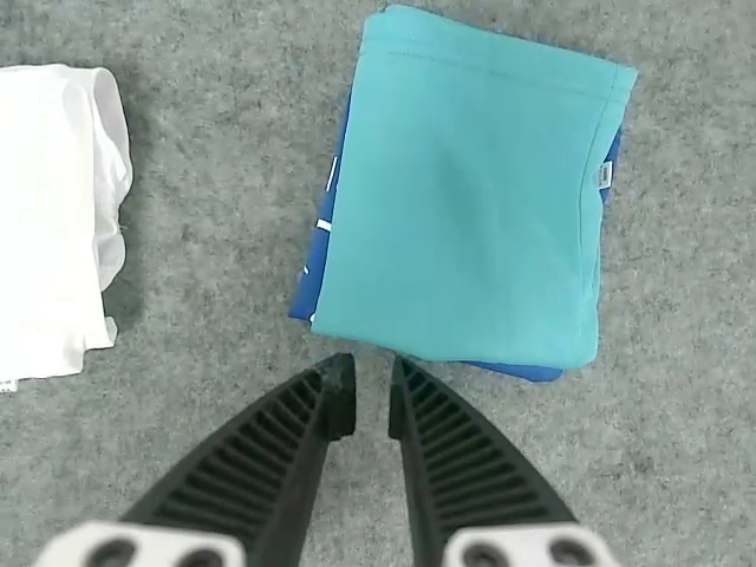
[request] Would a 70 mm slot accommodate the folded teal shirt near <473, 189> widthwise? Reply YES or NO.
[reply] NO
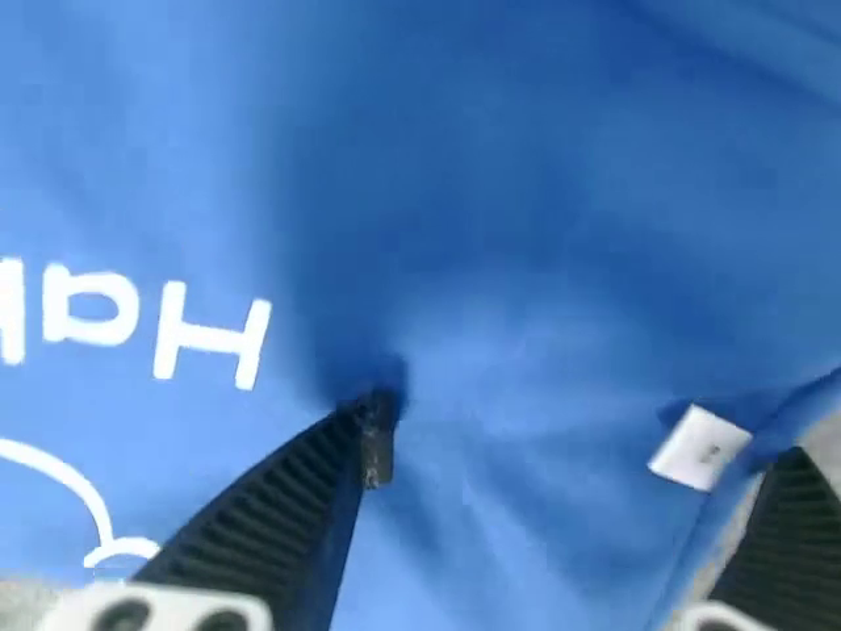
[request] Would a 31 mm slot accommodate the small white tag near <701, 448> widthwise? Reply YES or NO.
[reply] YES
